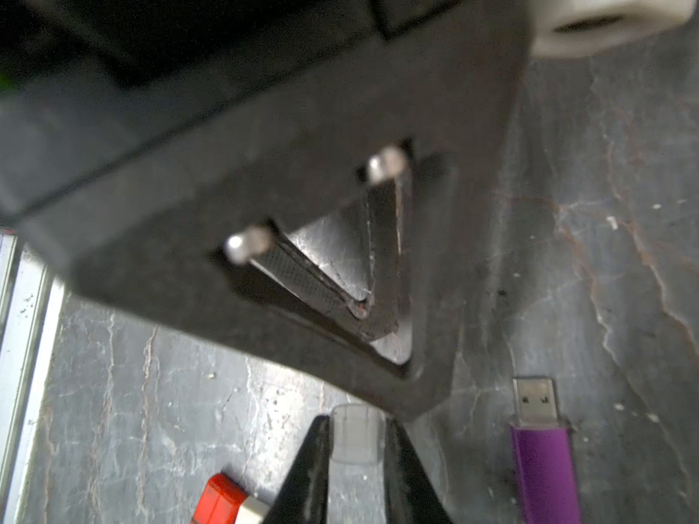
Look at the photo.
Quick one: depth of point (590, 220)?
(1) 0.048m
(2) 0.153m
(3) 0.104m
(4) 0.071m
(3)

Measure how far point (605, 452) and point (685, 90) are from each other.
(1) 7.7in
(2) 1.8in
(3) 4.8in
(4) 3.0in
(3)

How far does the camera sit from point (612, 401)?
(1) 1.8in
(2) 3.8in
(2)

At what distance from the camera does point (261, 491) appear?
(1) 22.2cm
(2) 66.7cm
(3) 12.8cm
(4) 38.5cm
(3)

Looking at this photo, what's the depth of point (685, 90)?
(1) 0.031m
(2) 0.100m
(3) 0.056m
(2)

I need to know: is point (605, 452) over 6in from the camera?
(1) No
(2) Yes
(1)

